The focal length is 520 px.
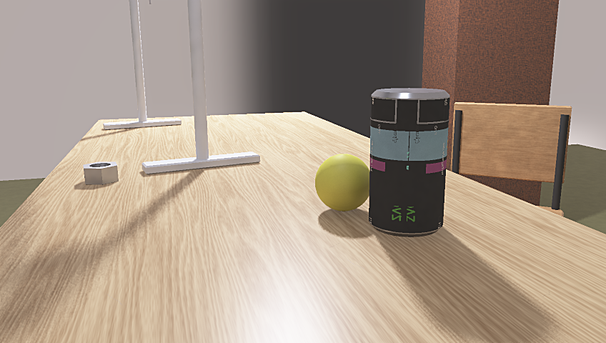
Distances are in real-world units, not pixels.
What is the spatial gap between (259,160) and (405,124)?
0.359 meters

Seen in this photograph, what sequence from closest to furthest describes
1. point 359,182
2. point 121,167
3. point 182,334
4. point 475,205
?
point 182,334
point 359,182
point 475,205
point 121,167

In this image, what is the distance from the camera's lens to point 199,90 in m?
0.697

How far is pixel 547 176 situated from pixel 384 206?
1758 mm

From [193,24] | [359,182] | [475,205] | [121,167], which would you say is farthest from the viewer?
[121,167]

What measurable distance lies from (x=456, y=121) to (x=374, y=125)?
173.8cm

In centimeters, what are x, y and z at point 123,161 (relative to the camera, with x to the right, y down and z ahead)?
(-26.3, -1.4, 76.7)

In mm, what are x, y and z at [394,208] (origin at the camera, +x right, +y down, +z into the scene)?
(77, 31, 440)

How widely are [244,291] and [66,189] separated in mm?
361

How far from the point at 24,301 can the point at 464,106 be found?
1947 mm

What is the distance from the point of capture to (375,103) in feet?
1.436

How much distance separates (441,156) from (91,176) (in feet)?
1.381

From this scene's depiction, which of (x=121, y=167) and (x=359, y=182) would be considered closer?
(x=359, y=182)

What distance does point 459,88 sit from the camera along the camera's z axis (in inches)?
106.06

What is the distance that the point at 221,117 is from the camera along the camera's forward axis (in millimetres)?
1281

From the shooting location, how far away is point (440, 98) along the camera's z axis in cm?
42.2

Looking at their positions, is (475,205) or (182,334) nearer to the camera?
(182,334)

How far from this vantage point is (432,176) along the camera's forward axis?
43.4 centimetres

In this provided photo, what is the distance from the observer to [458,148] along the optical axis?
210.4 cm

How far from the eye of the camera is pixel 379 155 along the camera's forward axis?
44.1 centimetres

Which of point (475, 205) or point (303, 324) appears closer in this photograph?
point (303, 324)

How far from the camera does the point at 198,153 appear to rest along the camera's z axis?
71.7 centimetres

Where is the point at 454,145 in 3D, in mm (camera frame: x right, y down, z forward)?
(610, -105, 2109)
